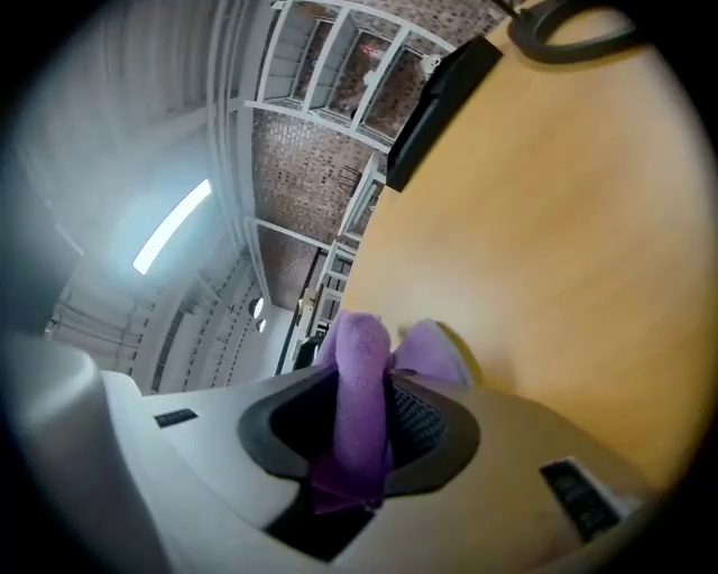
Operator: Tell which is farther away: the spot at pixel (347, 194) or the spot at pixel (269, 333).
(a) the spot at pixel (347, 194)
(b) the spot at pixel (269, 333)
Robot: (b)
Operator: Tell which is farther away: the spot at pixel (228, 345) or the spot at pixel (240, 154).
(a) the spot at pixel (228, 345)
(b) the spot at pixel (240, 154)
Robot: (a)
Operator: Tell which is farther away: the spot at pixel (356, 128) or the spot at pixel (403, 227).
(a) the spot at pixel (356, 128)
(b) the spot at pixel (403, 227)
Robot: (a)
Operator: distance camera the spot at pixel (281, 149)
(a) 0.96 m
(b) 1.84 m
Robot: (b)
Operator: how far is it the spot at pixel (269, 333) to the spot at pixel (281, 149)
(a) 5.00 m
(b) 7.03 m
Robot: (a)
